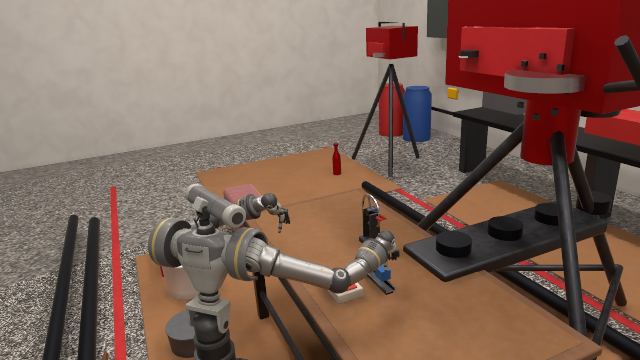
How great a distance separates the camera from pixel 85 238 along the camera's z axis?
4.659m

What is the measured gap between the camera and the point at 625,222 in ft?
14.116

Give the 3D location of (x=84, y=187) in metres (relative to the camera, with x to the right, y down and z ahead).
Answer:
(-3.169, 0.101, 6.095)

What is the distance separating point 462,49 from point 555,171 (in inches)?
30.44

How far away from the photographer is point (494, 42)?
7.071ft

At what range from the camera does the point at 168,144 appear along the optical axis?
25.673ft

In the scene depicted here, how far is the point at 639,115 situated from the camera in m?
3.699

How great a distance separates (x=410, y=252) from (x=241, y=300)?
1.611 metres

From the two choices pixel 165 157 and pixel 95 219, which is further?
pixel 165 157

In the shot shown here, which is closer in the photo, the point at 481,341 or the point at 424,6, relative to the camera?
the point at 481,341

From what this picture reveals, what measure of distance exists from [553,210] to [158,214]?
13.302 feet

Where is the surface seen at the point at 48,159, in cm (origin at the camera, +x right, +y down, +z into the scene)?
(-428.1, -32.3, 714.1)

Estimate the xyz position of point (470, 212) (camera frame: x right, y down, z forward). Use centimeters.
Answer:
(154.2, 33.3, 463.9)

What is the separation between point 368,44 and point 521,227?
3.827 meters

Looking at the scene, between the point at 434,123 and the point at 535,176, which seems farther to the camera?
the point at 434,123

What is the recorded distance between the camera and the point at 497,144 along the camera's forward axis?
649.3cm

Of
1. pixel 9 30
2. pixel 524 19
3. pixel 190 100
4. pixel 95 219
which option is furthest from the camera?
pixel 190 100

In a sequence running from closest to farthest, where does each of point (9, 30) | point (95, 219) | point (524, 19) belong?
point (524, 19), point (95, 219), point (9, 30)

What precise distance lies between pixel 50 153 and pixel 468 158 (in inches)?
247.15

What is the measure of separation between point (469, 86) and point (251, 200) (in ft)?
4.314

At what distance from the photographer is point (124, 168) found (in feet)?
22.207

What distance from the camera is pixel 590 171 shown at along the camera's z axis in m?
4.142

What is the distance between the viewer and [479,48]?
2251 mm
